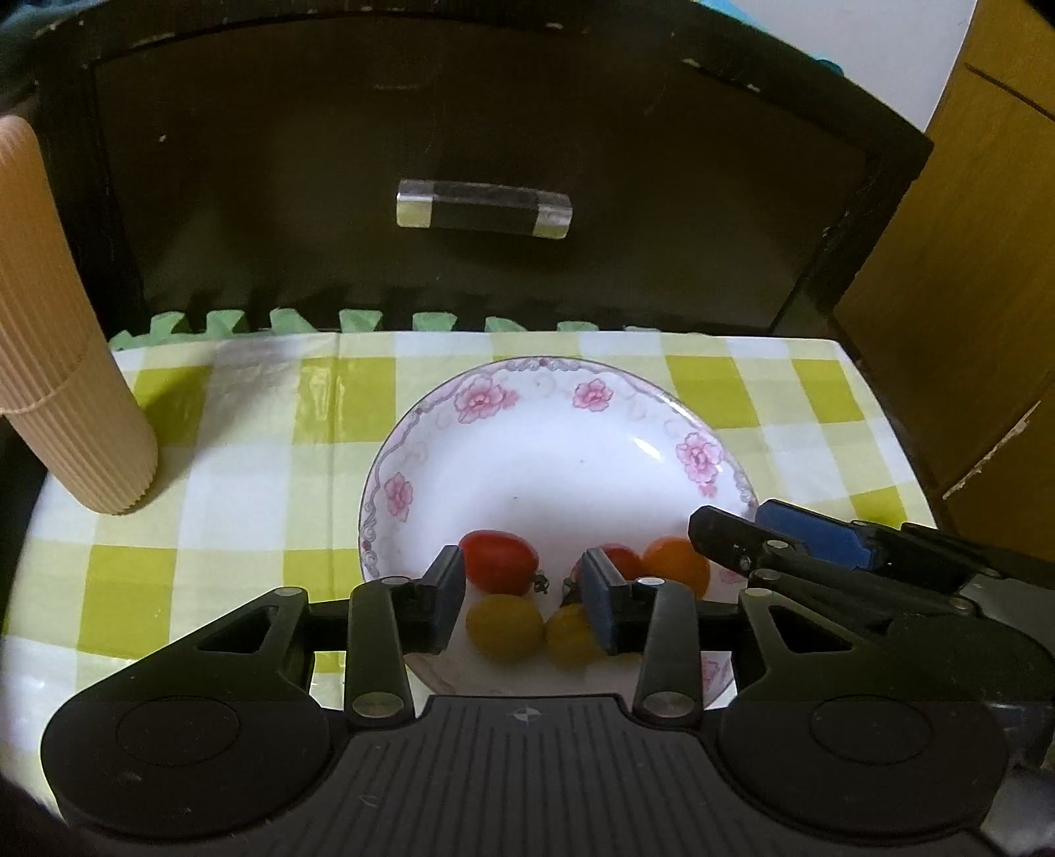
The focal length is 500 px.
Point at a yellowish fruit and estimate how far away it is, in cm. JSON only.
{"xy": [504, 625], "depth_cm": 17.6}
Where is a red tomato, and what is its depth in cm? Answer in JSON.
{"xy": [498, 560], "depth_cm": 18.7}
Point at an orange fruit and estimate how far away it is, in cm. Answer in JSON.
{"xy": [675, 565], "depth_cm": 19.4}
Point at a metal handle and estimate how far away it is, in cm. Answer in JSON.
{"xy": [484, 213], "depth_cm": 22.5}
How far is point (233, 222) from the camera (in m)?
0.22
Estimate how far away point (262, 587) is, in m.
0.19
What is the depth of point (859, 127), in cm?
19.2
